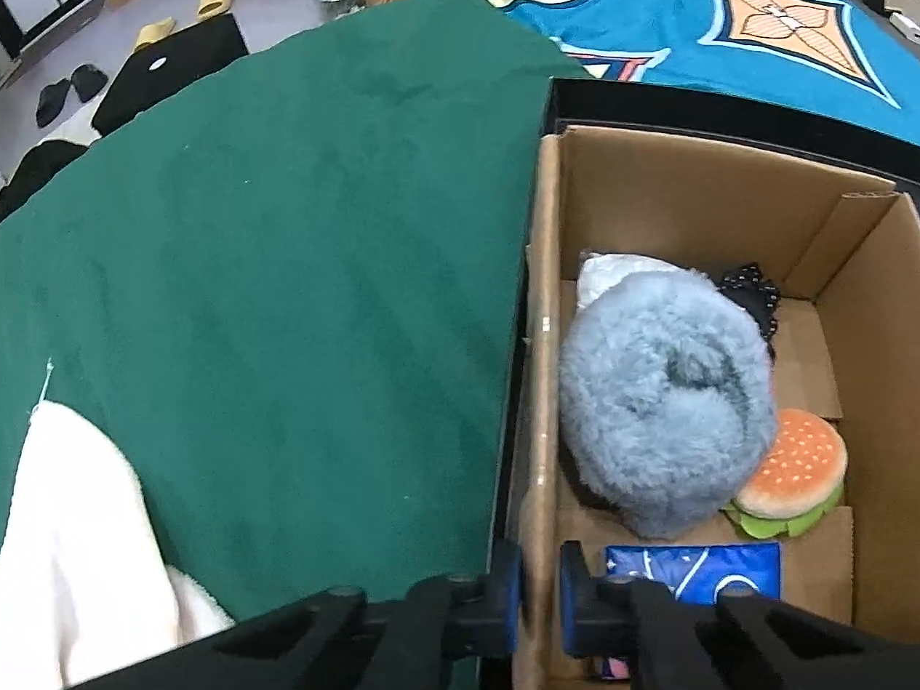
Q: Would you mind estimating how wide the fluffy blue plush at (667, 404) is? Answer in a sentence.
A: The estimated width of the fluffy blue plush at (667, 404) is 79 mm.
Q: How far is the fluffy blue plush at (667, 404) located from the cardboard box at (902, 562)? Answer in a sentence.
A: The fluffy blue plush at (667, 404) and the cardboard box at (902, 562) sit about 118 mm from each other.
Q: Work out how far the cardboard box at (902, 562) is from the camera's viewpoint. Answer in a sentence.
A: From where the picture was taken, the cardboard box at (902, 562) is about 172 mm away.
